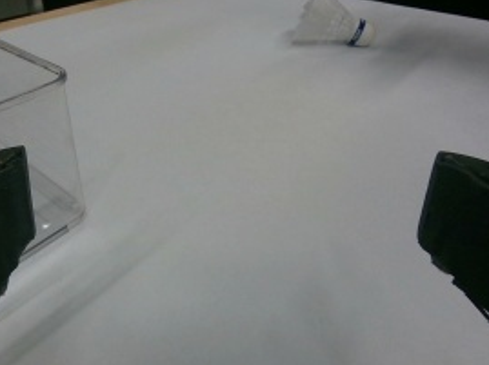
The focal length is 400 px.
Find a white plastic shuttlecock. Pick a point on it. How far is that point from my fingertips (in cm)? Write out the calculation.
Where the fingertips would meet: at (222, 175), depth ≈ 11.4 cm
White plastic shuttlecock: at (329, 26), depth ≈ 41.0 cm
Forward = object depth - fingertip depth = 41.0 - 11.4 = 29.6 cm
Right of the fingertips ≈ 13.7 cm
Down from the fingertips ≈ -13.6 cm
Total distance = sqrt(forward^2 + right^2 + down^2) = sqrt(29.6^2 + 13.7^2 + (-13.6)^2) = 35.3 cm
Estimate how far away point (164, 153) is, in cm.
25.0
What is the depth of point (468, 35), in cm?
45.8
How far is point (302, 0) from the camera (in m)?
0.556
